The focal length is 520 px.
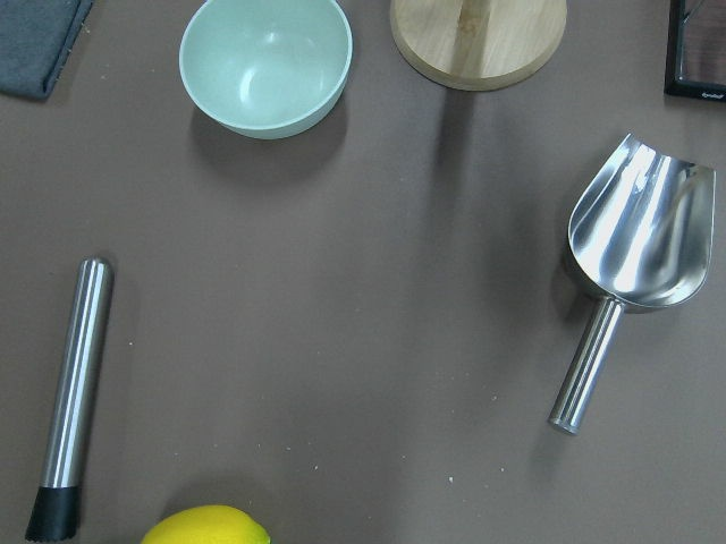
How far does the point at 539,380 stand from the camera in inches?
15.13

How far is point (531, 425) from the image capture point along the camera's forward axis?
378 millimetres

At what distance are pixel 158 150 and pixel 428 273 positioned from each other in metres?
0.254

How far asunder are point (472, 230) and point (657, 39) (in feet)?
0.757

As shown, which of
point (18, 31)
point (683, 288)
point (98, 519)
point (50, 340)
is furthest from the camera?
point (18, 31)

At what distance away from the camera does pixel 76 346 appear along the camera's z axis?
0.395 m

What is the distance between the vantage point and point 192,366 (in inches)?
15.98

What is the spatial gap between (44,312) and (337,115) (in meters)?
0.290

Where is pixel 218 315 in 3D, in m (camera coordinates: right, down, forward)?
(-0.115, 0.036, 0.414)

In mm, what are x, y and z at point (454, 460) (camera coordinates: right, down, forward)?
(64, 137, 376)

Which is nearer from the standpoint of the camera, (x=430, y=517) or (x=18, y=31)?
(x=430, y=517)

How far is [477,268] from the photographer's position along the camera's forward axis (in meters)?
0.407

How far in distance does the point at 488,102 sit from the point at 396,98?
77 mm

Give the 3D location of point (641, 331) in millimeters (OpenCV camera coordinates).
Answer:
(204, 45, 387)

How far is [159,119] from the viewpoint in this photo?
45.7 cm

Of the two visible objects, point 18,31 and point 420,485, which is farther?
point 18,31

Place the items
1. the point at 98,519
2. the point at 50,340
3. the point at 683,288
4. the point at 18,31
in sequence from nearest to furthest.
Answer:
the point at 683,288 < the point at 98,519 < the point at 50,340 < the point at 18,31

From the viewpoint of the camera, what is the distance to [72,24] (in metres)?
0.477

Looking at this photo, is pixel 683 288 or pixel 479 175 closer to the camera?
pixel 683 288

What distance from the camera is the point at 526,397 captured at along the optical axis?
1.255ft

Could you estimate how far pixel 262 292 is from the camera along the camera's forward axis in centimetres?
41.5

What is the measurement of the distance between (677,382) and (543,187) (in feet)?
0.569

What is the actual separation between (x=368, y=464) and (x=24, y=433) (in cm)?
26.7
